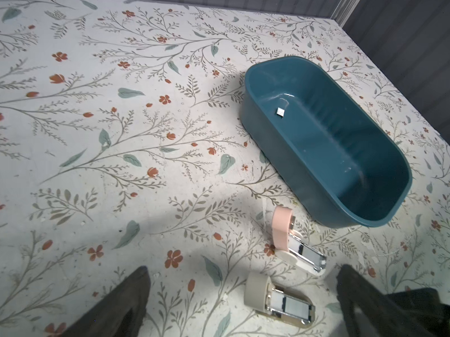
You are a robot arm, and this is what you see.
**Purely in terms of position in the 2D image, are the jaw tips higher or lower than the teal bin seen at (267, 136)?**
In the 2D image, the jaw tips appear lower than the teal bin seen at (267, 136).

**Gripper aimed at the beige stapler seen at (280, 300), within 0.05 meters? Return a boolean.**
false

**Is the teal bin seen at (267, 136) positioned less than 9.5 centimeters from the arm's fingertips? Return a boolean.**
false

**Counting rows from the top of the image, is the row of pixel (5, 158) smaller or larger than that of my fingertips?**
The row number is smaller for pixel (5, 158).

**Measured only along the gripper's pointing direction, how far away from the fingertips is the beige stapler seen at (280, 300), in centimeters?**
Something like 4.8 centimeters.

